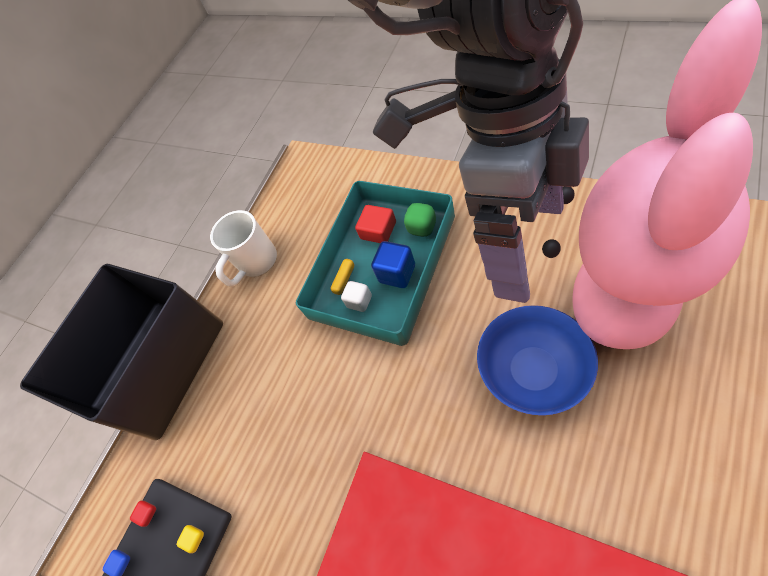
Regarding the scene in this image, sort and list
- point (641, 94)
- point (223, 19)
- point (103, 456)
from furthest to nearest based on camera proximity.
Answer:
point (223, 19)
point (641, 94)
point (103, 456)

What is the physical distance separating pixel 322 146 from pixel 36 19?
1961 mm

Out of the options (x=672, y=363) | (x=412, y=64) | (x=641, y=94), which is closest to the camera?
(x=672, y=363)

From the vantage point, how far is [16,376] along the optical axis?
1.816m

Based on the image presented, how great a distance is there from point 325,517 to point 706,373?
0.497 metres

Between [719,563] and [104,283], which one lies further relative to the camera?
[104,283]

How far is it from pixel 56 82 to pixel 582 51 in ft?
7.630

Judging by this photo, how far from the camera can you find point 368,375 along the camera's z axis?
0.661 meters

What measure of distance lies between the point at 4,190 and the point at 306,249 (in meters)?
1.993

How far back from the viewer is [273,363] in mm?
704

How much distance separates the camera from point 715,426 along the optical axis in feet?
1.763

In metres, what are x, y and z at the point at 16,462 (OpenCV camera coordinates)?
(-1.279, 0.607, 1.633)

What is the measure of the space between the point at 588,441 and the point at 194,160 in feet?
7.004

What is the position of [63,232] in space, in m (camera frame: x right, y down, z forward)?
(-1.475, -0.255, 2.159)

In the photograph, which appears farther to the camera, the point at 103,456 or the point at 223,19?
the point at 223,19

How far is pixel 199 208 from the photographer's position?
2.033m

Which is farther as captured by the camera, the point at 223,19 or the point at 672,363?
the point at 223,19

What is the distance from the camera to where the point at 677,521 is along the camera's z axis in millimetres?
504

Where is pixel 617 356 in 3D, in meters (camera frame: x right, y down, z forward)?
(0.298, 0.087, 0.598)

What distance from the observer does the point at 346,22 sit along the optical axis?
8.041ft

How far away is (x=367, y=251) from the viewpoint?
0.759 m

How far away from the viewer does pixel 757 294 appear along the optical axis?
596 mm

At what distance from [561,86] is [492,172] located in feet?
0.207
